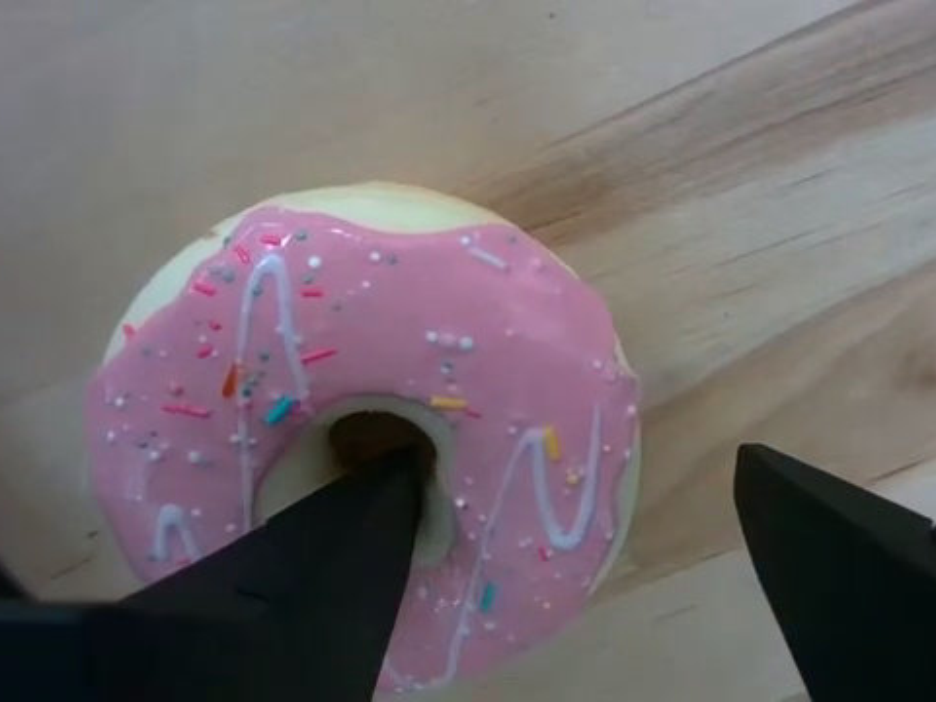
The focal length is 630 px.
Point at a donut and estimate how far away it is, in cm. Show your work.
Position in the image: (365, 301)
Endpoints: (127, 311), (623, 535)
Apparent size = √((623 - 127)² + (535 - 311)²) = 544 px
Actual size ≈ 7.5 cm
Distance = focal length × actual size / apparent size = 630 × 7.5 / 544 = 8.7 cm
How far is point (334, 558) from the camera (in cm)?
6.9
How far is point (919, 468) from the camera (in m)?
0.12
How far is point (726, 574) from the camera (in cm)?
13.0
